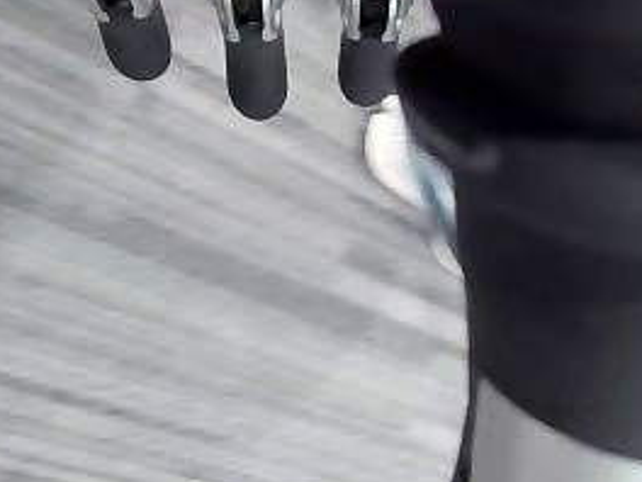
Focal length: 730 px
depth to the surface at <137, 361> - 0.61 metres
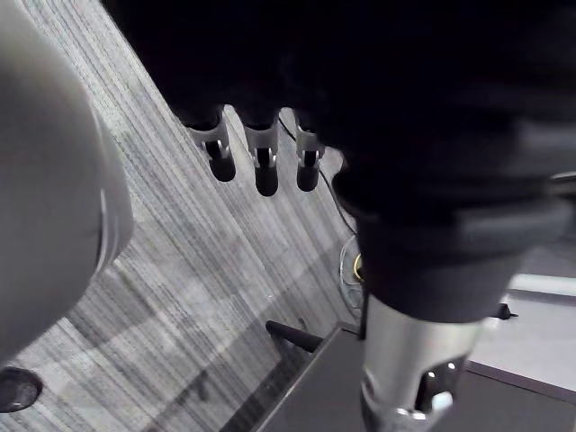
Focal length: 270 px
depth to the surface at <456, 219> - 0.06 metres
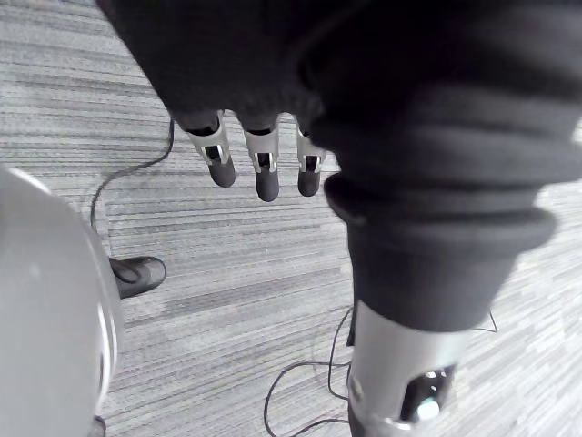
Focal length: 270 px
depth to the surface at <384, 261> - 0.07 metres
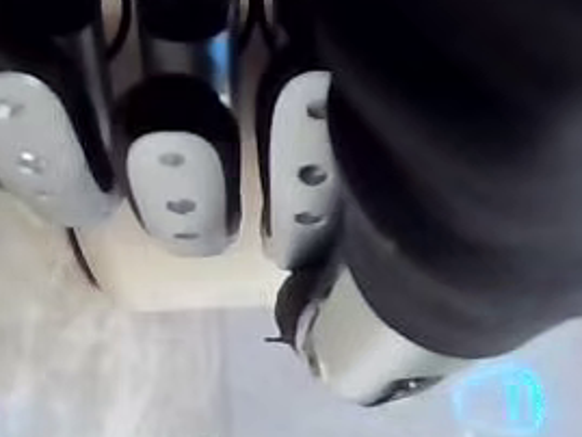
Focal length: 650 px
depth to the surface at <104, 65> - 0.10 metres
